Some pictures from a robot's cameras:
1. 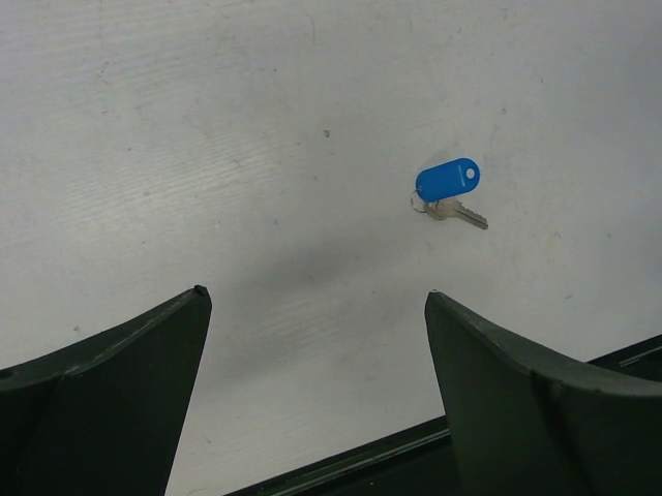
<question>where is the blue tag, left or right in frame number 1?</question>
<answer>right</answer>
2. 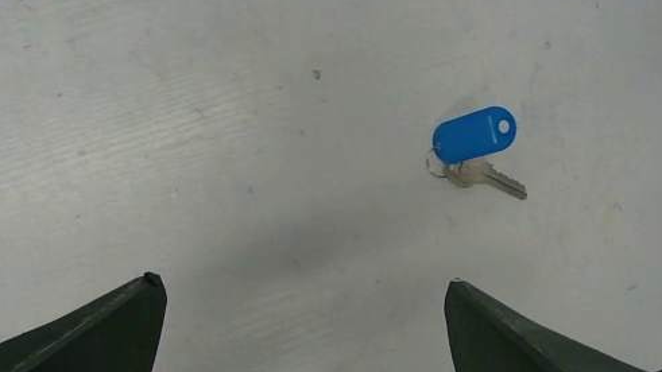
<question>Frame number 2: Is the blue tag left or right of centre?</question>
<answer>right</answer>
